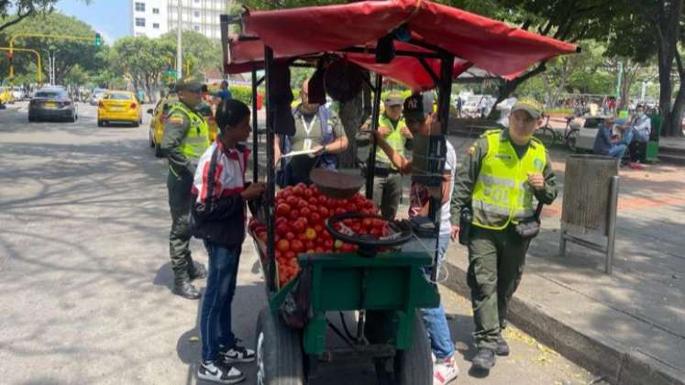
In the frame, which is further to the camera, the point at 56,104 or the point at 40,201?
the point at 56,104

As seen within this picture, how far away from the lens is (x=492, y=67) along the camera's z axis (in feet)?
10.9

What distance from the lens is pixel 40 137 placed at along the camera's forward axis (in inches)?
740

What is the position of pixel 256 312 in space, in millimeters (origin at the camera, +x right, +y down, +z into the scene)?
(-786, 1091, 5234)

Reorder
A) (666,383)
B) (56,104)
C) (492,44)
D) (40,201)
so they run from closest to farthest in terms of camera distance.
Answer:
1. (492,44)
2. (666,383)
3. (40,201)
4. (56,104)

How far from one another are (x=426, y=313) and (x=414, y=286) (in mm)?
1019

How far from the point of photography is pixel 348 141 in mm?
6160

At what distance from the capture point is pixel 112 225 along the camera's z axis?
26.2 ft

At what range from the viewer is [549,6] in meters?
15.0

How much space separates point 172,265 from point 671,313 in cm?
454

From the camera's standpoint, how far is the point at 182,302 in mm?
5363

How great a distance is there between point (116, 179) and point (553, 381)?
964 cm

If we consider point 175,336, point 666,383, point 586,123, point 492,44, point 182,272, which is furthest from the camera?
point 586,123

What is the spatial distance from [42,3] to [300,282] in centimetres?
2658

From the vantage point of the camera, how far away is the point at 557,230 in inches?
313

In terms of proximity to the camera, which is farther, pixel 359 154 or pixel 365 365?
pixel 359 154

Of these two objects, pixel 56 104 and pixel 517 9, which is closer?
pixel 517 9

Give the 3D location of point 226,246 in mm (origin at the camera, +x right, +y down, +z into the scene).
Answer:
(-770, 358, 3828)

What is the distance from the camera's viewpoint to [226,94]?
967 cm

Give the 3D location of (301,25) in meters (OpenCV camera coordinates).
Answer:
(-0.20, -0.80, 2.73)

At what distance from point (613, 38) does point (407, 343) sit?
893 inches

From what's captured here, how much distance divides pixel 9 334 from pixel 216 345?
1866 millimetres

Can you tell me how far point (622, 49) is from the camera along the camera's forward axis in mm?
21938
